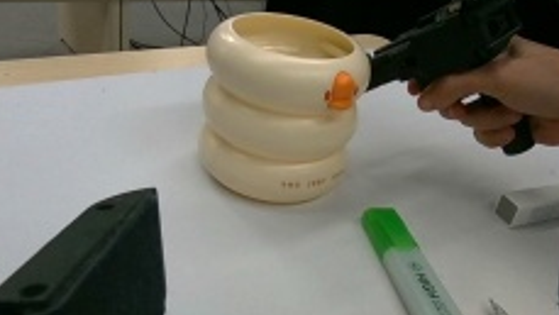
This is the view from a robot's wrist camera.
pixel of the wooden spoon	no wooden spoon in this image
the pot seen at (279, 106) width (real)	0.10 m
